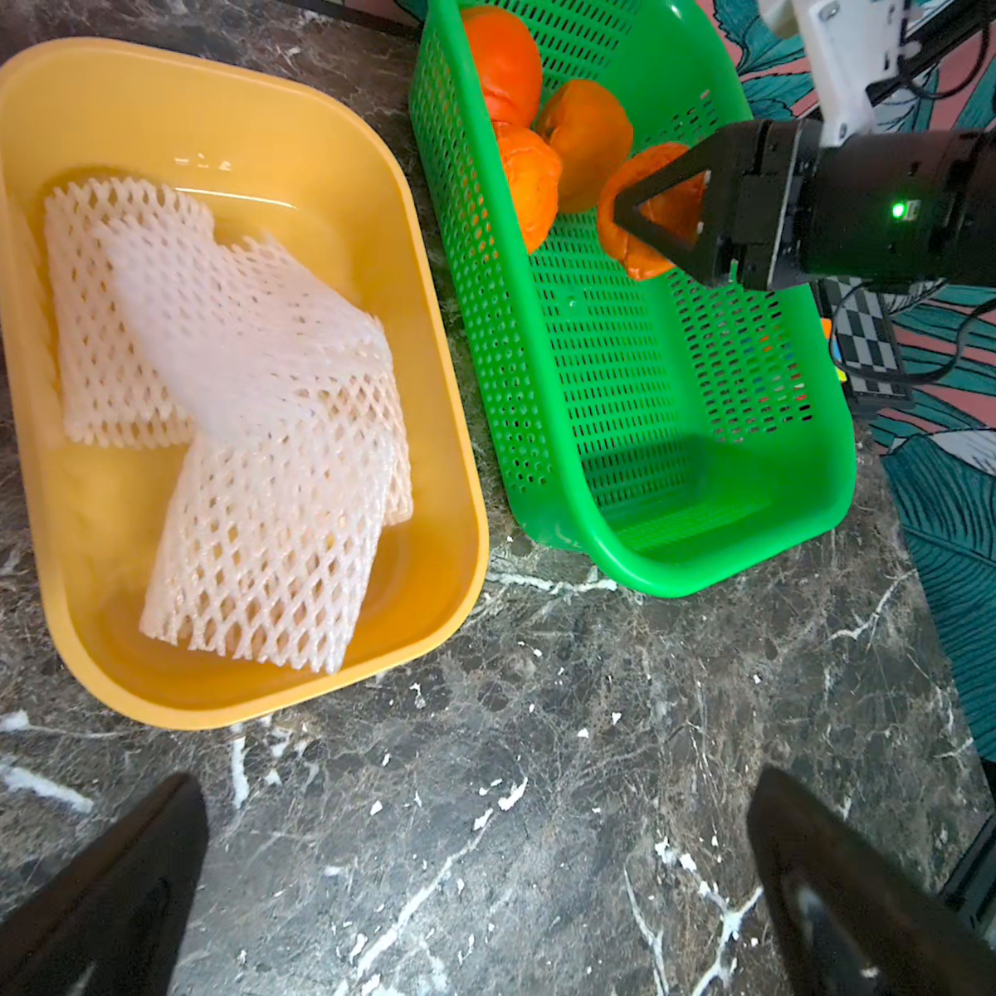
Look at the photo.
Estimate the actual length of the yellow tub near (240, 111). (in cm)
24.6 centimeters.
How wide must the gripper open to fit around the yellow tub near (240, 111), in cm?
16.3 centimeters.
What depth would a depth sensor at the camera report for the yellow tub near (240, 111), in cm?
25.3 centimeters.
